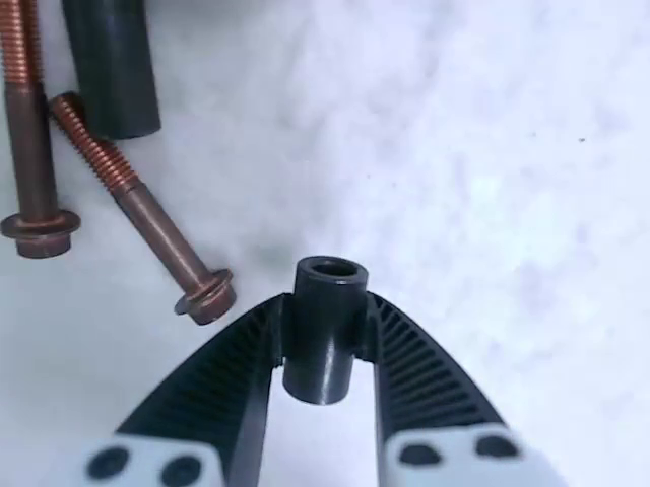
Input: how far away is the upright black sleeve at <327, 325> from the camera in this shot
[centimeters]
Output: about 11.6 centimetres
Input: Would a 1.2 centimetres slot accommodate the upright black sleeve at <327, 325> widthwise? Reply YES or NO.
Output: NO
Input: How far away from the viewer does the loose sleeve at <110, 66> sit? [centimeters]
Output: about 10.5 centimetres
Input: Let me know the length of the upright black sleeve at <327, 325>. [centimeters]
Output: about 3.9 centimetres
